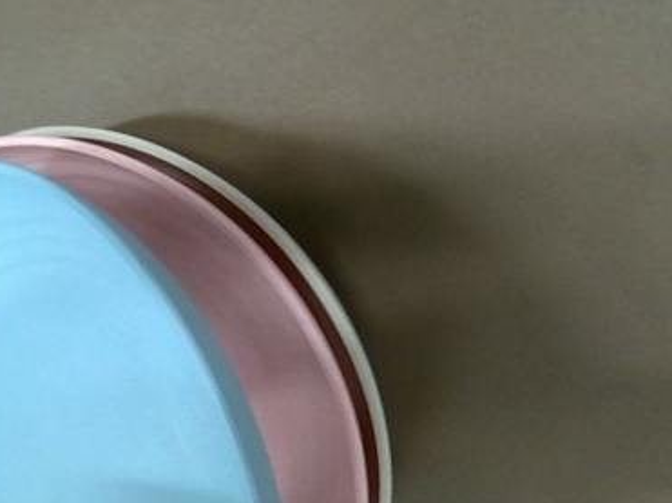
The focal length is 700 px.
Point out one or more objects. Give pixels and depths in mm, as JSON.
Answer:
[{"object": "pink plate", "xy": [290, 382], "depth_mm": 181}]

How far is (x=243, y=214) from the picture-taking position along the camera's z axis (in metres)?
0.20

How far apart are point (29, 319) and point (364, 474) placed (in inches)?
4.15

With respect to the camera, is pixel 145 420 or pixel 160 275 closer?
pixel 160 275

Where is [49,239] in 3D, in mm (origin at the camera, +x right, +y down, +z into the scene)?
(-76, -3, 187)

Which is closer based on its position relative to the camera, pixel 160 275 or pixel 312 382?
pixel 160 275

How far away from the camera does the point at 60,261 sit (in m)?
0.19

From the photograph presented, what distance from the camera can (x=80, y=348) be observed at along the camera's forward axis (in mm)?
193

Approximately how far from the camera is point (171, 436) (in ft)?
0.61

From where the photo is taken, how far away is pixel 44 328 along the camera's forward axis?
197 millimetres

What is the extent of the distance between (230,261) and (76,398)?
6.2cm

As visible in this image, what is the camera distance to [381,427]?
0.656ft

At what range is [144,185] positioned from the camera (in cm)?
19.7

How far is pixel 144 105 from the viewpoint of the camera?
0.722ft

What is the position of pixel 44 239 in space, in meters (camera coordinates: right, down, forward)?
(-0.078, -0.003, 0.187)

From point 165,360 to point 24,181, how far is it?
5.7cm

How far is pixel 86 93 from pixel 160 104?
28mm
